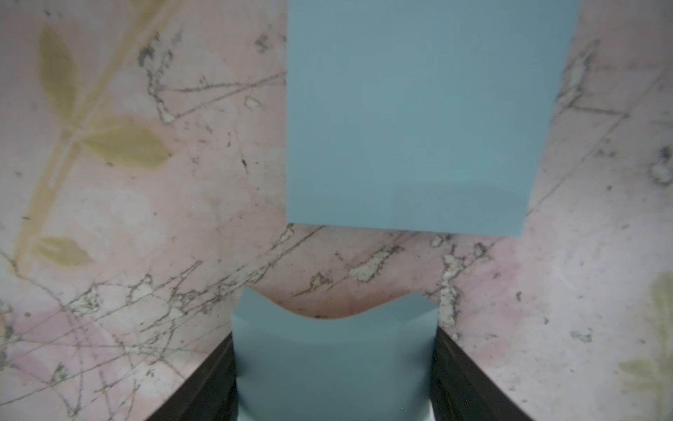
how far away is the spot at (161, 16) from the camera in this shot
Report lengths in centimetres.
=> Approximately 7.2 centimetres.
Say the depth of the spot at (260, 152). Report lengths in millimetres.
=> Approximately 81 millimetres.
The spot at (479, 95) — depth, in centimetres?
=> Approximately 6.7 centimetres.
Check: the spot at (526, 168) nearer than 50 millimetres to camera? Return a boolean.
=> False
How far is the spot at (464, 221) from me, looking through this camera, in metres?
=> Approximately 0.076 metres.
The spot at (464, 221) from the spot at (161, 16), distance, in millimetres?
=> Approximately 112 millimetres.
